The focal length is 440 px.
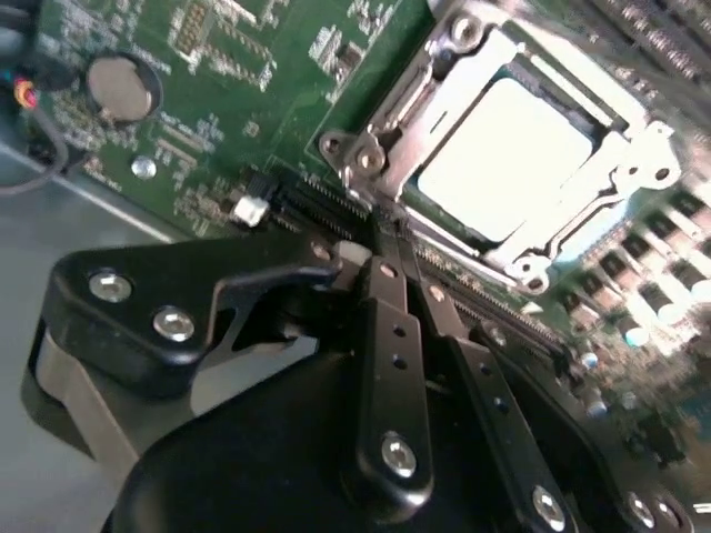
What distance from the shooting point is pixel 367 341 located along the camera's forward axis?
85mm

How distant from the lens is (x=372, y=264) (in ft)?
0.39

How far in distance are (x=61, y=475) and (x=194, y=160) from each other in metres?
0.21

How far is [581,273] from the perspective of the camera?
168 mm

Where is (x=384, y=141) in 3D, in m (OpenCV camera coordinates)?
(0.010, -0.039, 0.141)

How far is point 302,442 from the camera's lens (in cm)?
6.6

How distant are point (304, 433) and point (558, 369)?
150 mm

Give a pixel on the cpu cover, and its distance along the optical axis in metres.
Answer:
(444, 83), 0.128 metres

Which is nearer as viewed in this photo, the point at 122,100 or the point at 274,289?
the point at 274,289

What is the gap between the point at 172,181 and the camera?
0.16m

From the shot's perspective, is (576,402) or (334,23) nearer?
(576,402)

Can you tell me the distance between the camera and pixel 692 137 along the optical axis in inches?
5.39

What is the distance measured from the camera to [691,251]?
159mm

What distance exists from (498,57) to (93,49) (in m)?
0.12

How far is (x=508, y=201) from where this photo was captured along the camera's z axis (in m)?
0.15

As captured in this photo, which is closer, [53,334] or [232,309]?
[53,334]

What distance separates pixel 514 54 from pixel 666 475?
0.19m

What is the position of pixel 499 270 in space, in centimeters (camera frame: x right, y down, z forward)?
(5.5, 0.2, 16.7)
